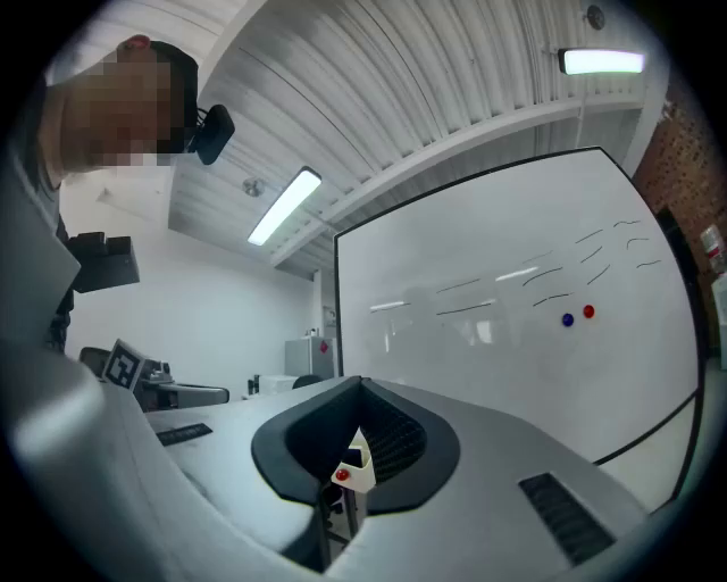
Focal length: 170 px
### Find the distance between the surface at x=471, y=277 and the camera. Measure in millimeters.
415

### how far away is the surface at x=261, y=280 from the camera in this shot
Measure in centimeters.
267.7

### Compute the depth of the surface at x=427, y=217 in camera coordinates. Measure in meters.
0.533

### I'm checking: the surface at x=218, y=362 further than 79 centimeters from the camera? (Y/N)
Y.

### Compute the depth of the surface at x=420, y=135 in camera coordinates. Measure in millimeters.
1325

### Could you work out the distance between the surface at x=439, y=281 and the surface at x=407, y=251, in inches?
5.7

